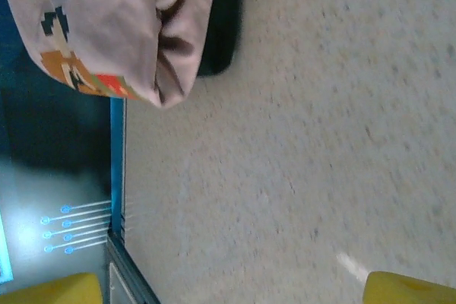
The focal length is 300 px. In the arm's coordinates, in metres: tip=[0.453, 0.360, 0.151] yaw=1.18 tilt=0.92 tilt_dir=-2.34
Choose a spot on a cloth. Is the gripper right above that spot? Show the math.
Cloth: pixel (130, 44)
Going straight down, the gripper lands at: (405, 209)
Offset right in the picture ≈ -0.153 m
Offset up in the picture ≈ 0.110 m
Picture right, in the arm's axes = (cos(yaw), sin(yaw)) = (cos(1.18), sin(1.18)) = (0.381, 0.925)
Picture up, in the arm's axes = (-sin(yaw), cos(yaw)) = (-0.925, 0.381)
Move = offset right · picture right + offset up · picture up = -0.153 · (0.381, 0.925) + 0.110 · (-0.925, 0.381) = (-0.160, -0.100) m
Goal = tip + move = (0.453, 0.360) + (-0.160, -0.100) = (0.293, 0.260) m
Distance to move = √((-0.160)² + (-0.100)²) = 0.189 m
Lined up (within 0.02 m)? 0.189 ≥ 0.02, so no
